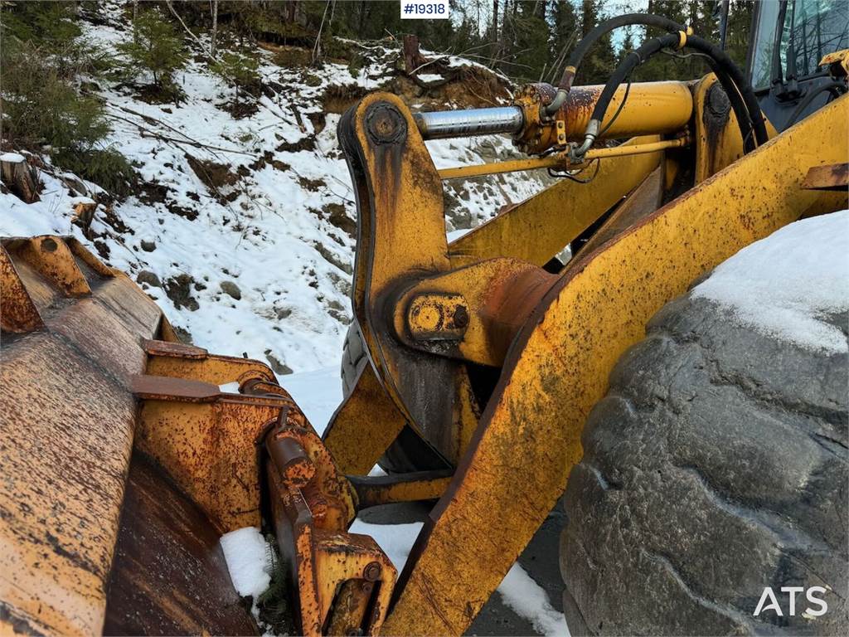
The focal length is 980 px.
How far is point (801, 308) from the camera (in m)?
3.116
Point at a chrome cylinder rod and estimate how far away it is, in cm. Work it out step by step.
Pixel: (469, 122)
Edge pixels: (417, 125), (524, 118)
Size in the image = √((524 − 417)² + (125 − 118)²) = 107 px
Real size ≈ 46.9 cm
Depth = focal length × real size / size in the image = 980 × 46.9 / 107 = 429.6 cm
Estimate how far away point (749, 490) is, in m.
2.963
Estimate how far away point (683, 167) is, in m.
4.998
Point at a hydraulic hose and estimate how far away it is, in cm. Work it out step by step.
Pixel: (715, 65)
Edge pixels: (605, 85), (753, 92)
Size in the image = √((753 − 605)² + (92 − 85)²) = 148 px
Real size ≈ 68.2 cm
Depth = focal length × real size / size in the image = 980 × 68.2 / 148 = 451.6 cm
